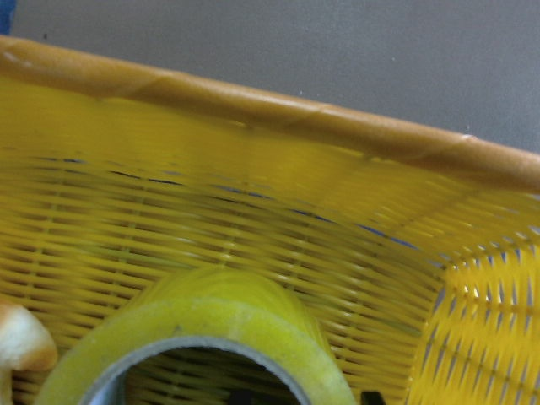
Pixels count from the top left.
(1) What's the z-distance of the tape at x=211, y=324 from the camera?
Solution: 0.119m
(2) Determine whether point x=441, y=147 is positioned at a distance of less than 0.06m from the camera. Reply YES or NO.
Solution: NO
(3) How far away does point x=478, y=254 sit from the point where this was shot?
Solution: 0.156m
